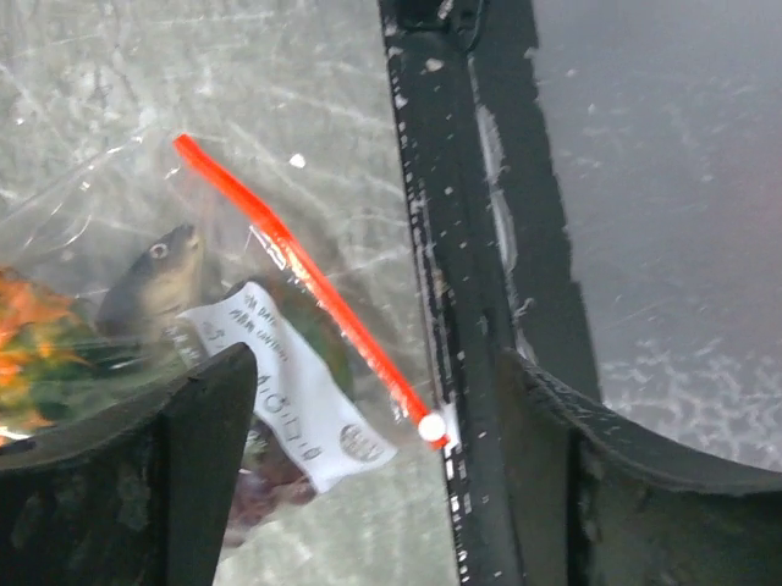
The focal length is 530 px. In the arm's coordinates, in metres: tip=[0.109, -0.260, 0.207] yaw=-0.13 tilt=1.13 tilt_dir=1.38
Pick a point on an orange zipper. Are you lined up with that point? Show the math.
Orange zipper: at (233, 189)
Going straight down, the gripper lands at: (343, 393)
Offset right in the picture: about -0.079 m
Offset up in the picture: about 0.132 m
Picture right, in the arm's axes = (cos(yaw), sin(yaw)) = (cos(-0.13), sin(-0.13)) = (0.992, -0.130)
Picture up, in the arm's axes = (-sin(yaw), cos(yaw)) = (0.130, 0.992)
Move = offset right * picture right + offset up * picture up = -0.079 * (0.992, -0.130) + 0.132 * (0.130, 0.992) = (-0.061, 0.141) m
New position = tip + move = (0.109, -0.260) + (-0.061, 0.141) = (0.048, -0.119) m
Length of the move = sqrt((-0.061)^2 + 0.141^2) = 0.154 m
Lined up (within 0.02 m)? 0.154 >= 0.02, so no
